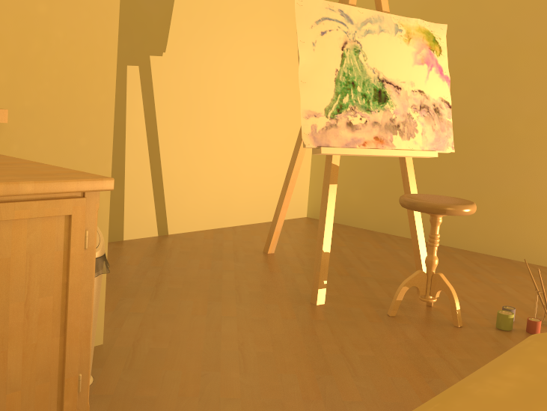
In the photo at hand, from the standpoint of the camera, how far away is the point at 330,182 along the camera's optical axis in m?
3.19

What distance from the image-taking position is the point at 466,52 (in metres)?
4.60

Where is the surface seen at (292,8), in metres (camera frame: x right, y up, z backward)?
(0.15, 1.53, -5.09)

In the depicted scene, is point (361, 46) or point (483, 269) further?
point (483, 269)

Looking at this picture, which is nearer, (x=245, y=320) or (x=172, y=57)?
(x=245, y=320)

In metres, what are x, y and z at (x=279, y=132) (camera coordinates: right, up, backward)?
(0.05, 0.57, -5.20)

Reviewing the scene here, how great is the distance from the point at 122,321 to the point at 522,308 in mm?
1954

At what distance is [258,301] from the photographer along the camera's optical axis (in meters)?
3.14

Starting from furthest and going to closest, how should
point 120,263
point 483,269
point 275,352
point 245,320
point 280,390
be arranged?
point 483,269
point 120,263
point 245,320
point 275,352
point 280,390

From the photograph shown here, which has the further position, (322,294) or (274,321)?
(322,294)

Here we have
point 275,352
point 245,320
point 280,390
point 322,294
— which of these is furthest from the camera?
point 322,294

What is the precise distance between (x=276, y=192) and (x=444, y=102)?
1.97 metres

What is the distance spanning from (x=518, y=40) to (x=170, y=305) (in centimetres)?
294

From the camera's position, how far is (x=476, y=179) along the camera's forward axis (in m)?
4.62

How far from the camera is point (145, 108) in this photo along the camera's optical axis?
419cm

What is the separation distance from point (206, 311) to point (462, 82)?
2706 mm

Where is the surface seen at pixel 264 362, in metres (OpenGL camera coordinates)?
(-0.03, -0.56, -2.40)

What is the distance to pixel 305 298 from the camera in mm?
3236

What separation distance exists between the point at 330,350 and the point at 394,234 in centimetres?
264

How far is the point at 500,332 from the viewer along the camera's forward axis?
2.92m

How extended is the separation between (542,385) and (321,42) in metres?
2.20

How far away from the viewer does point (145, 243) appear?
418 centimetres

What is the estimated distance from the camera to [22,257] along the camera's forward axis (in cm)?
143
